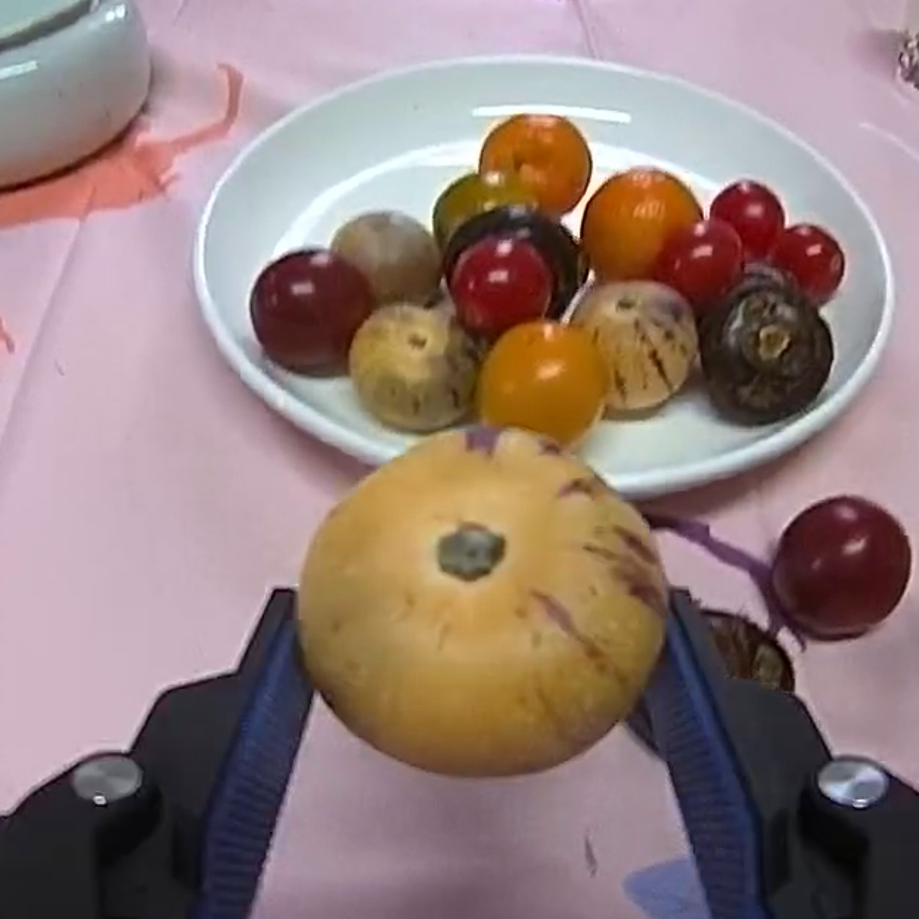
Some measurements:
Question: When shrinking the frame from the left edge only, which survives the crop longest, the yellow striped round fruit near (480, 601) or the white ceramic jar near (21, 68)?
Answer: The yellow striped round fruit

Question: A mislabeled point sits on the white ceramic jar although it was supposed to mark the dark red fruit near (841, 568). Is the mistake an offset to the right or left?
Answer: Left

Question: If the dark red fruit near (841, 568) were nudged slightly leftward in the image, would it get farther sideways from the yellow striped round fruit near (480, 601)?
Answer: No

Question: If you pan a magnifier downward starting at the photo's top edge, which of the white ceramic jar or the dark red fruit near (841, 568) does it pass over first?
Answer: The white ceramic jar

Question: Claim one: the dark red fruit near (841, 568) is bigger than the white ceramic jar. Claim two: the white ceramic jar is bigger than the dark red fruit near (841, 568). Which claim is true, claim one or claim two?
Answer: Claim two

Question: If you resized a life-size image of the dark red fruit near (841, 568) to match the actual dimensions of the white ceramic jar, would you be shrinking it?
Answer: No

